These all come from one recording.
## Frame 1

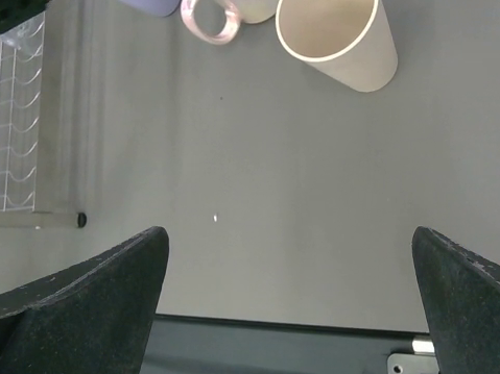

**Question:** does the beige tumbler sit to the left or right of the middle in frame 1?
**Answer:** Right.

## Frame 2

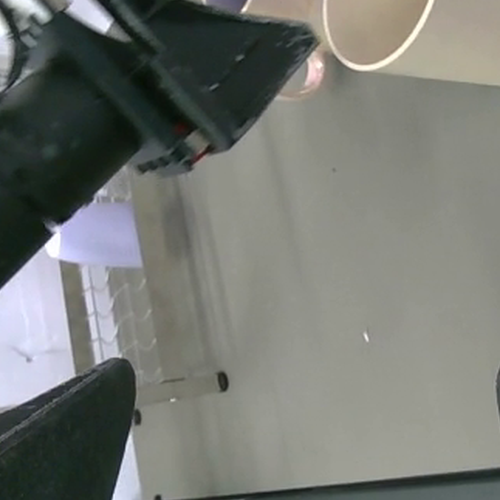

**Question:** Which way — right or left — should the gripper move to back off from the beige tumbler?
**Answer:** Left.

